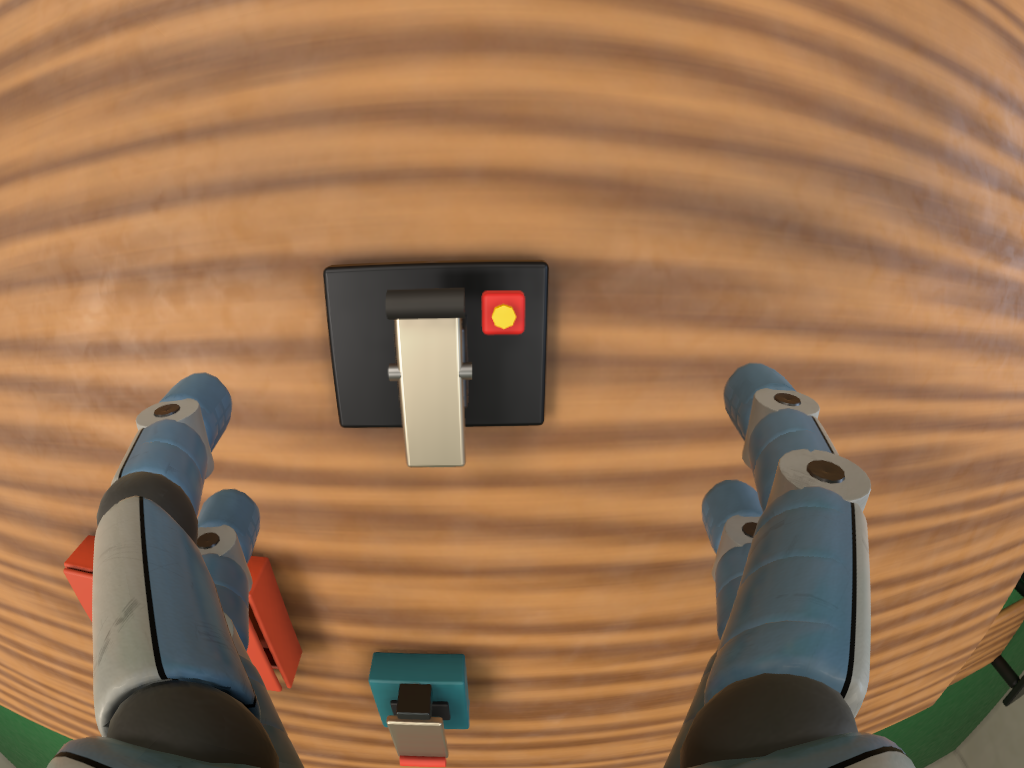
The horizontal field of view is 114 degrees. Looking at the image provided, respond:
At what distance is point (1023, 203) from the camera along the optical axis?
306mm

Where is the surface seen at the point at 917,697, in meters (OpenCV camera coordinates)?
(0.777, 0.601, 0.631)

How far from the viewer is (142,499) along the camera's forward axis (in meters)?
0.06

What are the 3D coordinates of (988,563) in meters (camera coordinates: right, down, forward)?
(0.711, 0.268, 0.495)

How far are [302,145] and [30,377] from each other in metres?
0.34

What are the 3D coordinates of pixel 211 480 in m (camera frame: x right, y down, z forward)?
(-0.243, 0.078, 0.361)

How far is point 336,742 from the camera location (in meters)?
0.51

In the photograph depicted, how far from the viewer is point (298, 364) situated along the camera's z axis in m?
0.33

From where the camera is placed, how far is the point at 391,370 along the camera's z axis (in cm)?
27.7

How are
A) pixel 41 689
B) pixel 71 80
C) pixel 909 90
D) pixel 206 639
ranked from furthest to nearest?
pixel 41 689
pixel 909 90
pixel 71 80
pixel 206 639

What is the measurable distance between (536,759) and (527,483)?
44.3cm

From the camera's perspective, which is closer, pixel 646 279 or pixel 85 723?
pixel 646 279

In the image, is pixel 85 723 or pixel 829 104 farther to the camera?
pixel 85 723

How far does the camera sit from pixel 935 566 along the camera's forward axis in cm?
47.2

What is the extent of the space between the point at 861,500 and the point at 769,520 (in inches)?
0.67

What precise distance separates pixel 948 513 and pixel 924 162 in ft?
1.33

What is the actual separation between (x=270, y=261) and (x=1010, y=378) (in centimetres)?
71.8

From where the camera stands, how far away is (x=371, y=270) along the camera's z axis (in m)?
0.30

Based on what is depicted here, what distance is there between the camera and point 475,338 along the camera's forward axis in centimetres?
31.6

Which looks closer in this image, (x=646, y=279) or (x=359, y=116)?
(x=359, y=116)

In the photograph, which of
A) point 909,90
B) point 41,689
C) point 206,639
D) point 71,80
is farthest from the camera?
point 41,689

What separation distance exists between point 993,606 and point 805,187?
862mm

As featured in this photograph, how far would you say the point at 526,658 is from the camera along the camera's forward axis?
1.484ft
